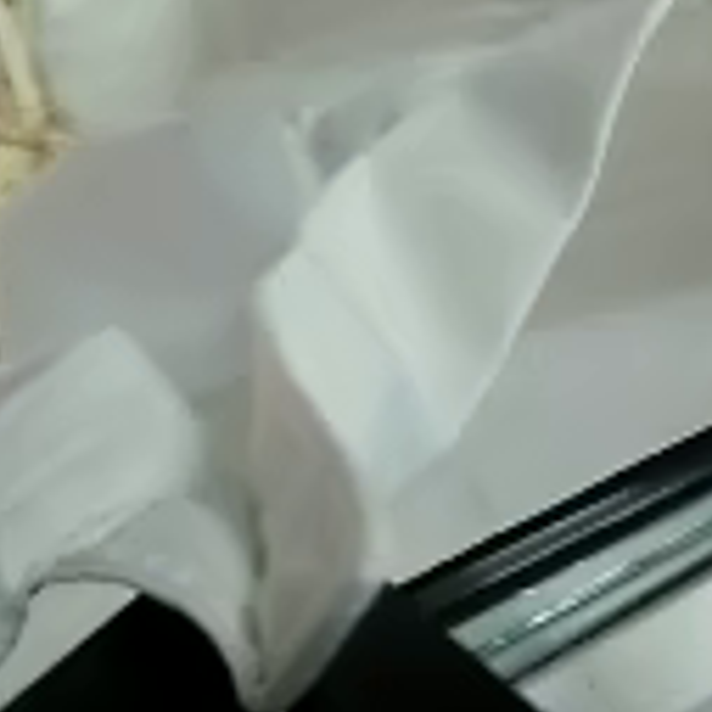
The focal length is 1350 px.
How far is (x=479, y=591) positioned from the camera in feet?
2.170

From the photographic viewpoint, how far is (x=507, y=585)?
0.670 m

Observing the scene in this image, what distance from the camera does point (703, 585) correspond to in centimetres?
75.9

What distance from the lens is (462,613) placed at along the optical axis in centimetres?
64.9

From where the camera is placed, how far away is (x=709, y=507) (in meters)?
0.769

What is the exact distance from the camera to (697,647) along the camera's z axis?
75.3 centimetres

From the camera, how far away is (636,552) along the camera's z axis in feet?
2.392

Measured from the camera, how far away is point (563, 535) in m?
0.702
